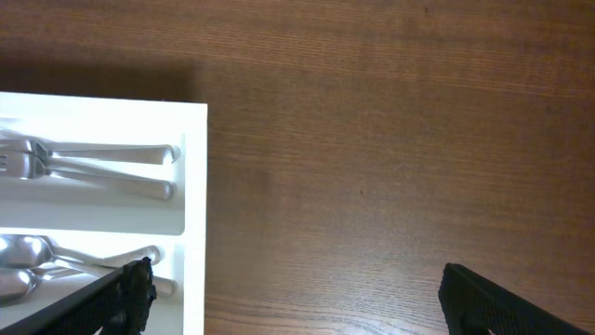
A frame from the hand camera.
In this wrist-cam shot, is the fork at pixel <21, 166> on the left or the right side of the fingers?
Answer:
left
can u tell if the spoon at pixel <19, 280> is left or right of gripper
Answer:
left
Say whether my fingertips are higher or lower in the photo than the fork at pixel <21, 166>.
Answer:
lower
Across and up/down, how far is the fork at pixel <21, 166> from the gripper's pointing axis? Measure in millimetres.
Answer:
left: 272; down: 51
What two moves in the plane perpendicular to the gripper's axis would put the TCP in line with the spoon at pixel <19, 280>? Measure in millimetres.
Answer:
left: 279; down: 159
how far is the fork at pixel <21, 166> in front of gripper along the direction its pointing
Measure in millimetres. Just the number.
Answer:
195
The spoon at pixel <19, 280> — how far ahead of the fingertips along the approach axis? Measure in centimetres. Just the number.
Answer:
15.3
